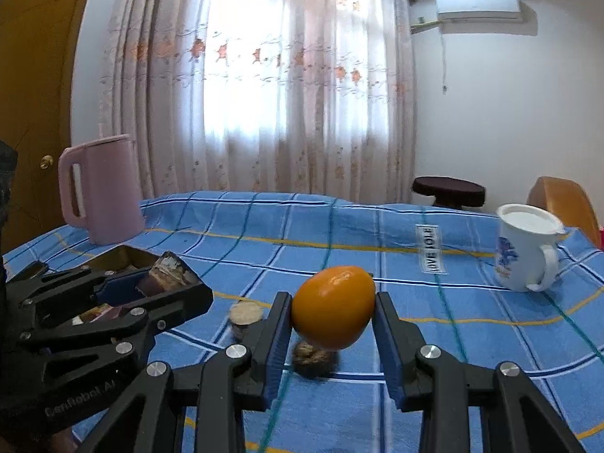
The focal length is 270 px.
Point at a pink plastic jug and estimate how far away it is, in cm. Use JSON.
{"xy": [111, 218], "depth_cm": 41.3}
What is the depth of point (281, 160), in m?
1.49
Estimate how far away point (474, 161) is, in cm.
212.5
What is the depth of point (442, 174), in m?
2.35
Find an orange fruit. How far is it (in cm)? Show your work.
Position in the image: (333, 304)
Opposite edges: (310, 343), (356, 266)
Span in the image = √((356 − 310)² + (343 − 266)²) = 90 px
Actual span ≈ 3.8 cm
Depth = focal length × actual span / span in the image = 270 × 3.8 / 90 = 11.4 cm
